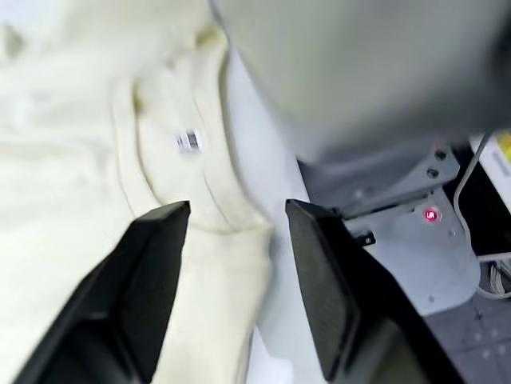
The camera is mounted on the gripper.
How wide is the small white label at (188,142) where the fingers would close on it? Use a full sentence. From the image, the width of the small white label at (188,142) is estimated at 16 mm.
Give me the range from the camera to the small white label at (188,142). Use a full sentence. The estimated depth of the small white label at (188,142) from the camera is 161 mm.
